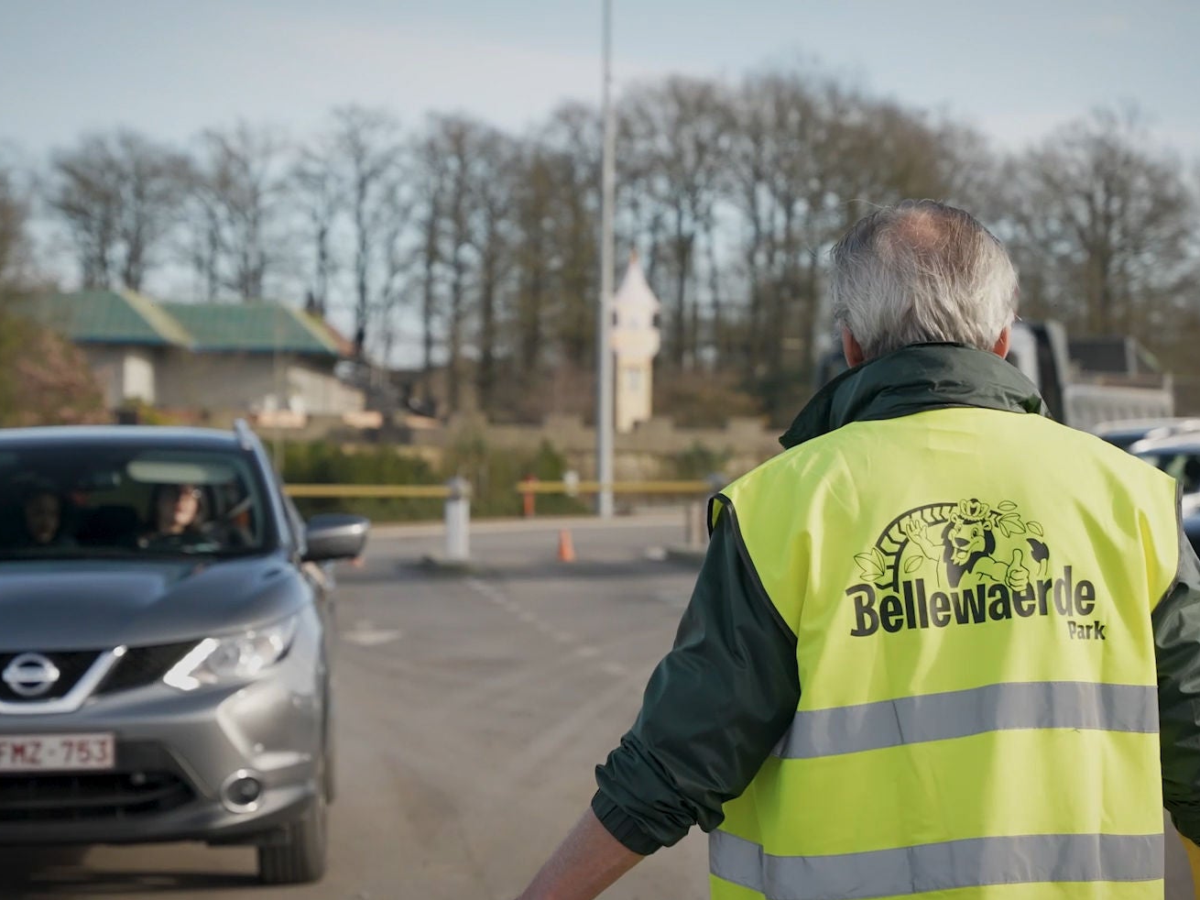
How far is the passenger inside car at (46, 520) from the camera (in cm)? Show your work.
Edge pixels: (43, 488), (43, 546)
True size ≈ 22.8 cm
Apparent size = 546 − 488 = 58 px
Focal length ≈ 1830 px
Depth = focal length × true size / apparent size = 1830 × 22.8 / 58 = 719.4 cm
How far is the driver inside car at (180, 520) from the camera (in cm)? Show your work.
Edge pixels: (145, 533), (208, 533)
True size ≈ 26.4 cm
Apparent size = 208 − 145 = 63 px
Depth = focal length × true size / apparent size = 1830 × 26.4 / 63 = 766.9 cm
